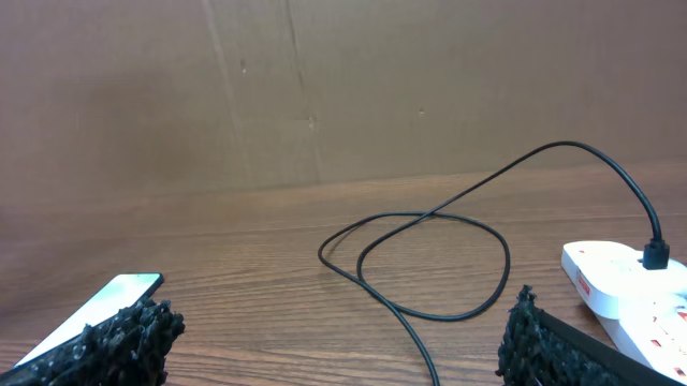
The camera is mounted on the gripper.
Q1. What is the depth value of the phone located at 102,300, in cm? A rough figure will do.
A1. approx. 42 cm

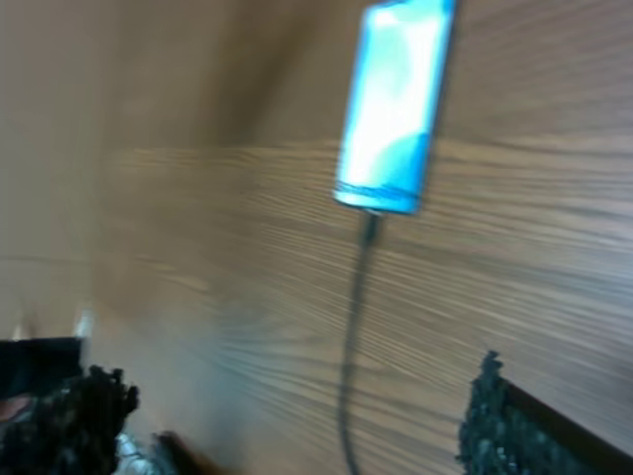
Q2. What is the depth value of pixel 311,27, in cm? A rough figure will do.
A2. approx. 41 cm

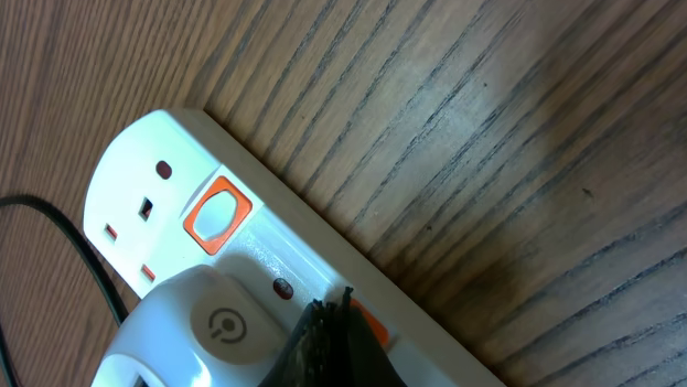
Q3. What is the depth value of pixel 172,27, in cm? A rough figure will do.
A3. approx. 13 cm

